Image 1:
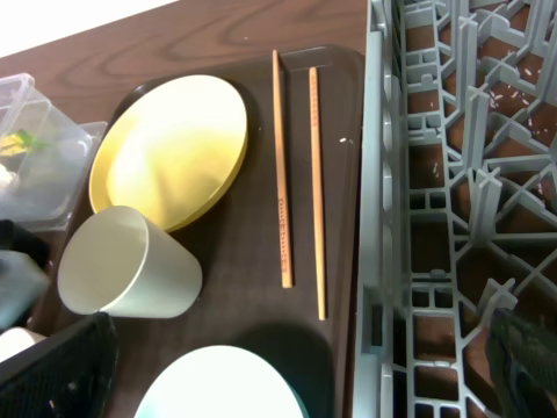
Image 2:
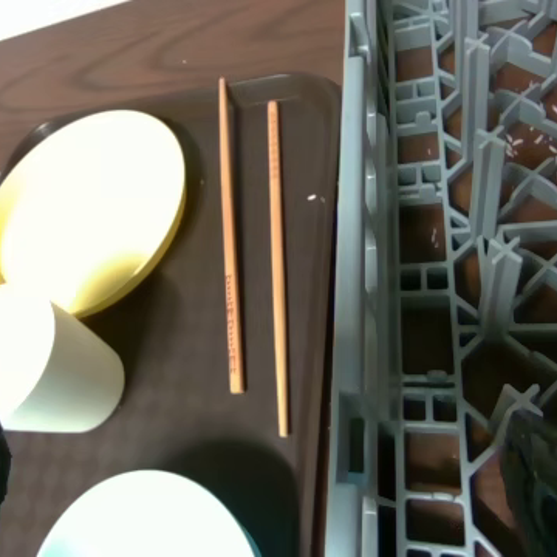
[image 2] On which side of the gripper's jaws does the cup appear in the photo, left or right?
left
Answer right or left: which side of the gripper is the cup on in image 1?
left
